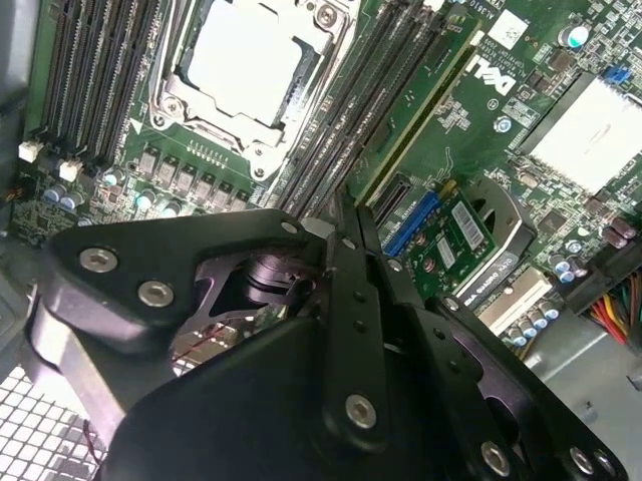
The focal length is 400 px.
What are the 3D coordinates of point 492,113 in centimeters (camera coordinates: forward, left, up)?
(19.1, -8.3, 6.0)

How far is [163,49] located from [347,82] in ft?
0.282

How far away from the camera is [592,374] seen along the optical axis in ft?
0.720

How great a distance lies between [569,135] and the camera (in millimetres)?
182

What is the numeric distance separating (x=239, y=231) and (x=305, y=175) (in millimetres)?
113

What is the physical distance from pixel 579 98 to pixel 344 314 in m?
0.162

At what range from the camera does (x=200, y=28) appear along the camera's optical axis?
17.1 cm

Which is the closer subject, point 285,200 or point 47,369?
point 47,369

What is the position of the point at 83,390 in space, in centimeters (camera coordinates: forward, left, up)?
(6.9, 4.1, -2.7)

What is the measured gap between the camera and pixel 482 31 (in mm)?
172

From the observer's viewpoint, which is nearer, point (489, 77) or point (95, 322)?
point (95, 322)

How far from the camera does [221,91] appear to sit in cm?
18.5

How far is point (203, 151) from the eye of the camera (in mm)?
207

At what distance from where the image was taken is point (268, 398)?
67 mm

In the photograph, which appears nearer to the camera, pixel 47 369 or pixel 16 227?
pixel 47 369

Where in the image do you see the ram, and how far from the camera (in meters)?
(421, 112), 0.166 meters

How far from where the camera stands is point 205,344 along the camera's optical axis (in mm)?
252

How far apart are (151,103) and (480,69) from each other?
158mm

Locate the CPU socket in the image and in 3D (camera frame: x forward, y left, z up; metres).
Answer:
(247, 69), at (0.179, 0.033, 0.076)
